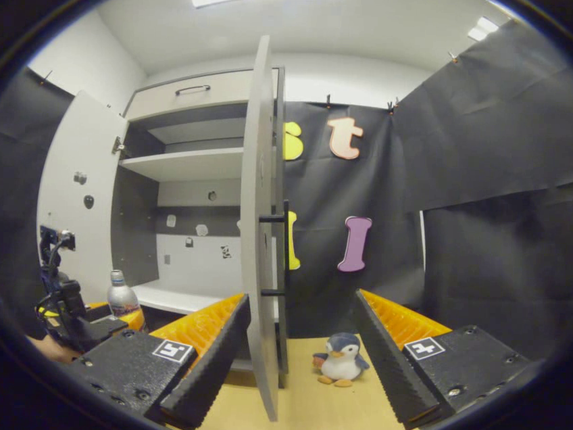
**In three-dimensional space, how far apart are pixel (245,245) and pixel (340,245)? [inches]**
34.6 inches.

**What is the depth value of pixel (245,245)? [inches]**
9.0 inches.

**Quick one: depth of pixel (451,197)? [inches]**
26.8 inches.

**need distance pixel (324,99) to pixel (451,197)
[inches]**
38.7 inches.

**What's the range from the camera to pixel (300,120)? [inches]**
43.7 inches.

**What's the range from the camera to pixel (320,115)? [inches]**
44.3 inches.

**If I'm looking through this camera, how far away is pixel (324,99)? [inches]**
45.9 inches.

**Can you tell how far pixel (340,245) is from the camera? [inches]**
40.9 inches.

